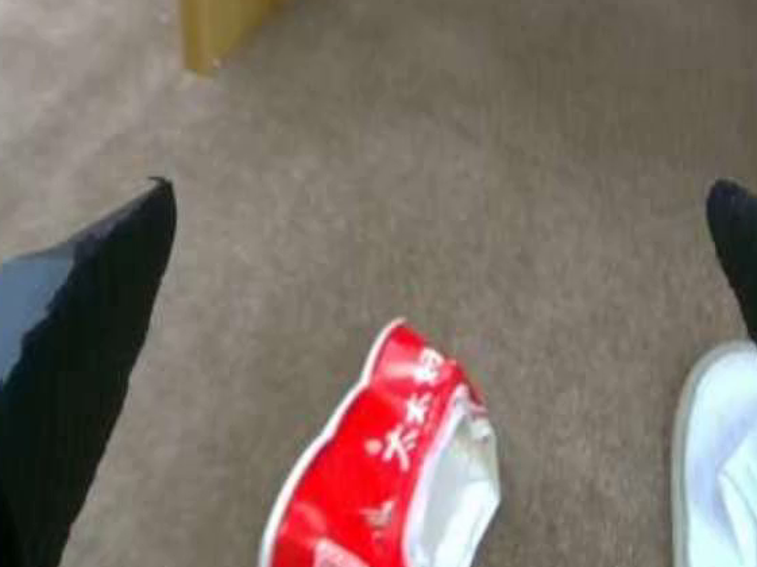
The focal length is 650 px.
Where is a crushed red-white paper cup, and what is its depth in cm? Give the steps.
Pixel: (389, 501)
Edges: (311, 443), (489, 521)
Size in pixels = sqrt((489 - 311)**2 + (521 - 443)**2) = 194 px
Real size ~ 10.8 cm
Distance = focal length * real size / size in pixels = 650 * 10.8 / 194 = 36.2 cm
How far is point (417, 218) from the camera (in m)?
0.544
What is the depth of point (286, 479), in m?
0.399
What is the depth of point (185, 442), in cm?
40.8
